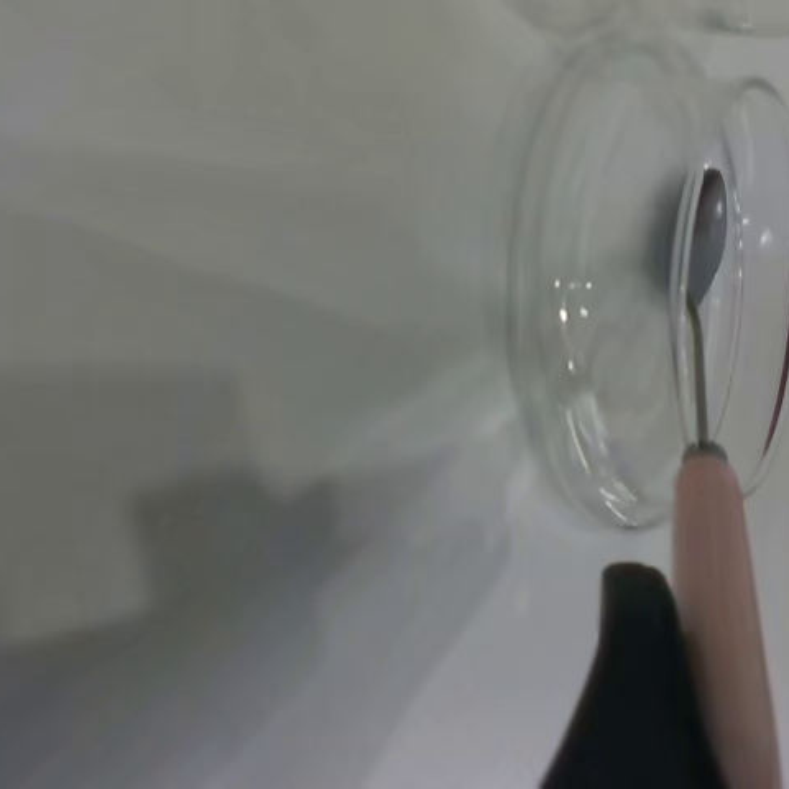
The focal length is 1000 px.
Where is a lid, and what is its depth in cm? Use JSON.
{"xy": [630, 124], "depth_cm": 19.6}
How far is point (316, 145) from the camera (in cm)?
12.2
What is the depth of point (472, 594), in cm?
16.2
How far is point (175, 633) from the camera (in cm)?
10.9
